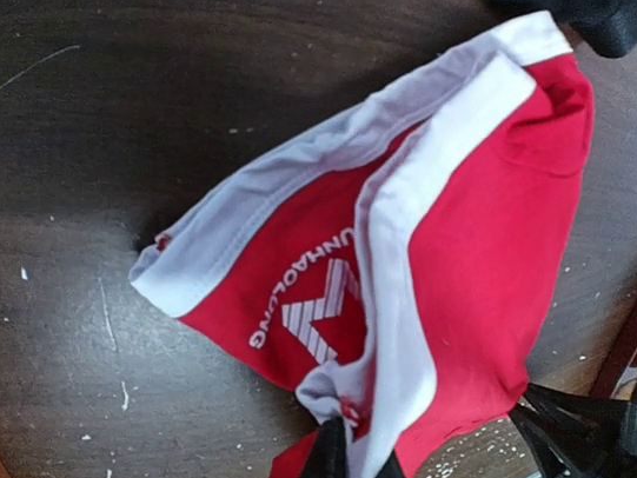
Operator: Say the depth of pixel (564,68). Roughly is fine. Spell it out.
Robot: Five inches.
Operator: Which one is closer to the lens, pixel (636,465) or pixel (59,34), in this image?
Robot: Pixel (59,34).
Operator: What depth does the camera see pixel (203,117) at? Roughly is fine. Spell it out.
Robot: Five inches.
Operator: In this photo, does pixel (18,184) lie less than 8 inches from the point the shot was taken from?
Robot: Yes.
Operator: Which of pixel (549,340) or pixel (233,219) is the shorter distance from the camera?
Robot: Pixel (233,219).
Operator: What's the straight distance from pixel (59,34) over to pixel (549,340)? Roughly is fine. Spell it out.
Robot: Twelve inches.
